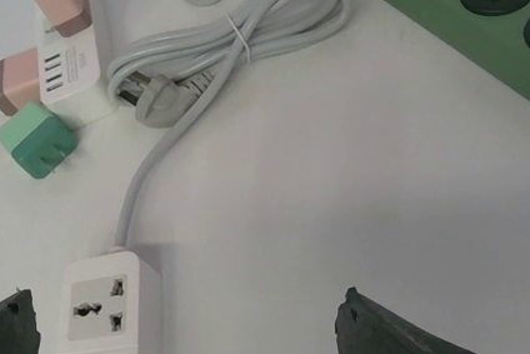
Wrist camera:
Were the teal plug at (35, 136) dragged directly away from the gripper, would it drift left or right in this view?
left
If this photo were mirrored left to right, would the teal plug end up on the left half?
no
